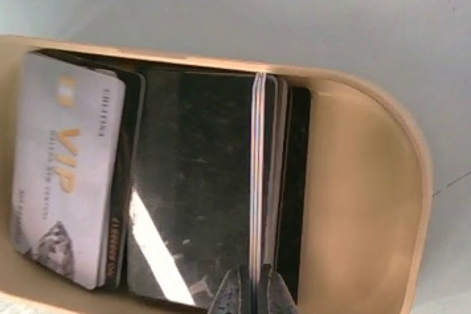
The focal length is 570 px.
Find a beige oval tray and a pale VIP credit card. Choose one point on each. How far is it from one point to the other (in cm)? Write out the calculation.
Beige oval tray: at (367, 202), depth ≈ 21.3 cm
Pale VIP credit card: at (72, 96), depth ≈ 21.8 cm
Gap in the image plane ≈ 11.9 cm
Depth gap = 21.8 − 21.3 = 0.5 cm
Distance = √(gap in the image plane² + depth gap²) = √(11.9² + 0.5²) = 11.9 cm
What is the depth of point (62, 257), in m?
0.237
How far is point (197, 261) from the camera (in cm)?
21.2
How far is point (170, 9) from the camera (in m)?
0.226
